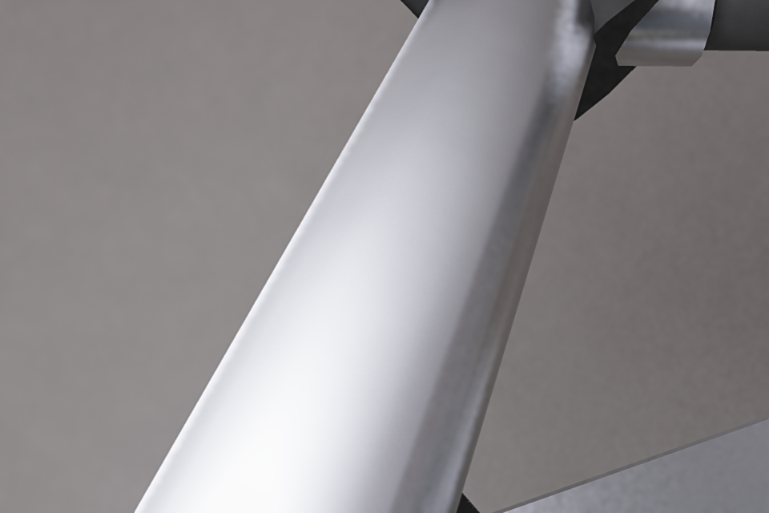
[request] i need the depth for the spot at pixel (759, 18)
Options: 589 millimetres | 364 millimetres | 953 millimetres | 1542 millimetres
[reply] 589 millimetres
[request] Tell me how far into the scene the spot at pixel (716, 473) sits, measured from the camera.
Options: 254 millimetres | 405 millimetres | 646 millimetres
[reply] 646 millimetres
[request] depth from camera for the spot at pixel (380, 449)
Options: 150 millimetres | 309 millimetres | 1307 millimetres | 636 millimetres
[reply] 309 millimetres
[request] Which one's further back, the spot at pixel (594, 85) or the spot at pixel (730, 175)?
Options: the spot at pixel (594, 85) | the spot at pixel (730, 175)
[reply] the spot at pixel (730, 175)
[request] So how far away from us is the spot at pixel (138, 180) in this picture?
Options: 13074 millimetres | 2892 millimetres | 1360 millimetres | 6149 millimetres
[reply] 1360 millimetres
[request] What depth would a depth sensor at the camera report for the spot at pixel (349, 114)?
Options: 2666 millimetres | 1387 millimetres
[reply] 1387 millimetres
[request] How far apart are the spot at pixel (759, 18) and the spot at pixel (380, 449) in real space, point to point?
Options: 198 millimetres | 349 millimetres
[reply] 349 millimetres
